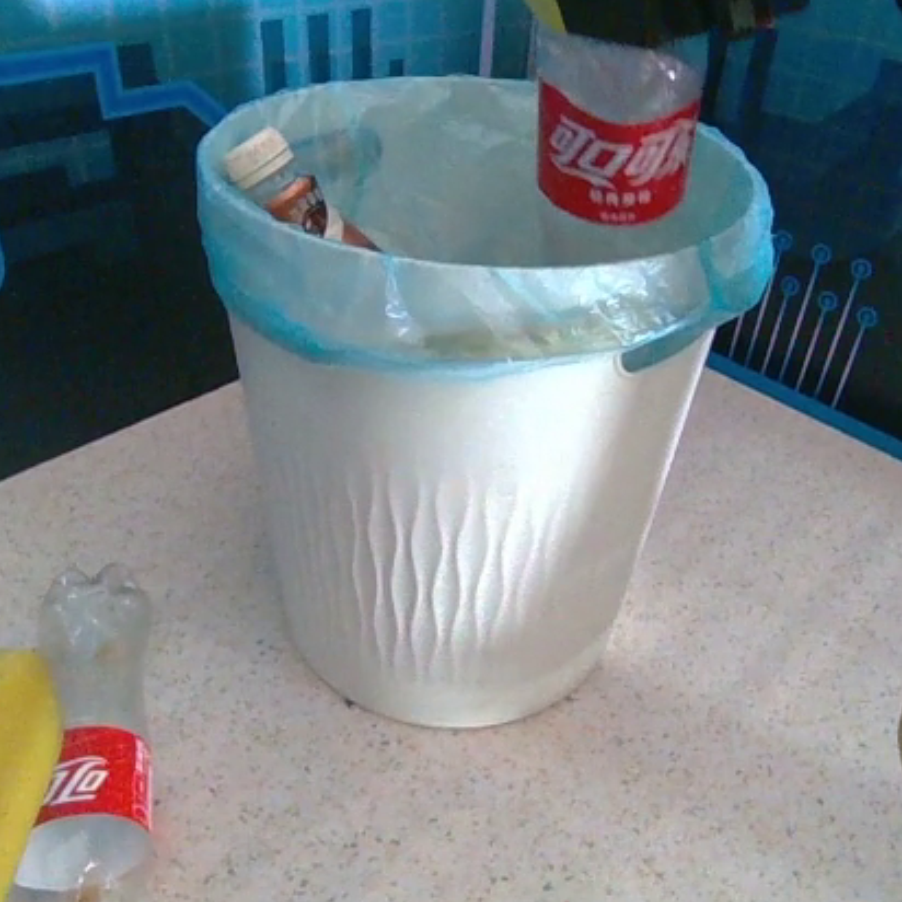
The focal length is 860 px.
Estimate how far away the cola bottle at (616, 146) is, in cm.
32.0
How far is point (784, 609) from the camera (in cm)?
57.3
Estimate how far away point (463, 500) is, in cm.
36.7
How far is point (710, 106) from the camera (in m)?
0.77
